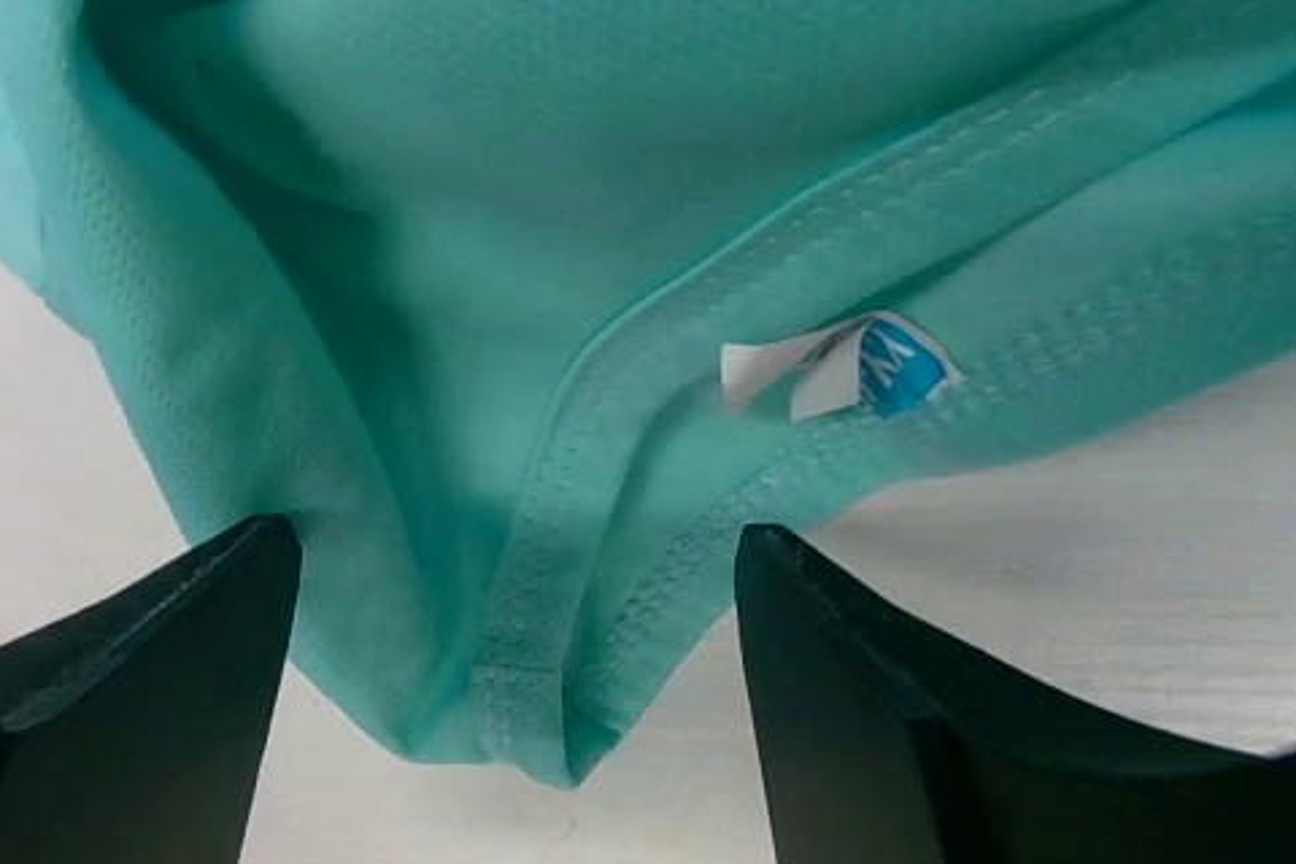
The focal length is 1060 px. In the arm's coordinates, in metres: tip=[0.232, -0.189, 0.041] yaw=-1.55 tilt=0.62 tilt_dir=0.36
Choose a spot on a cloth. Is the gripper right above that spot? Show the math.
Cloth: at (411, 101)
Where the gripper would land: (539, 497)
Offset right in the image: about -0.010 m
Offset up in the image: about 0.060 m
Image right, in the arm's axes = (cos(yaw), sin(yaw)) = (cos(-1.55), sin(-1.55)) = (0.021, -1.000)
Image up, in the arm's axes = (-sin(yaw), cos(yaw)) = (1.000, 0.021)
Move = offset right * image right + offset up * image up = -0.010 * (0.021, -1.000) + 0.060 * (1.000, 0.021) = (0.060, 0.011) m
New position = tip + move = (0.232, -0.189) + (0.060, 0.011) = (0.292, -0.178) m
Length of the move = sqrt(0.060^2 + 0.011^2) = 0.061 m
Lined up (within 0.02 m)? 0.061 >= 0.02, so no
